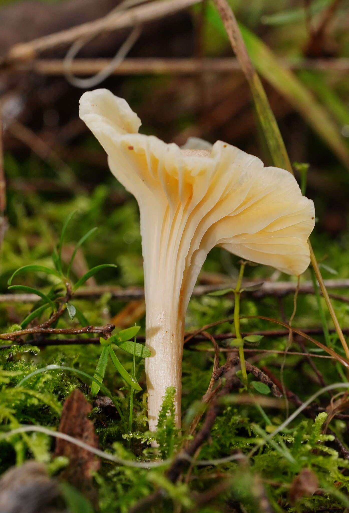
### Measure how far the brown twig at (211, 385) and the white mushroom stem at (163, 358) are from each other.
0.009 meters

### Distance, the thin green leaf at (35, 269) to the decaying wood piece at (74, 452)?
0.032 meters

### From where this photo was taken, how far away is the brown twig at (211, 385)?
0.090 meters

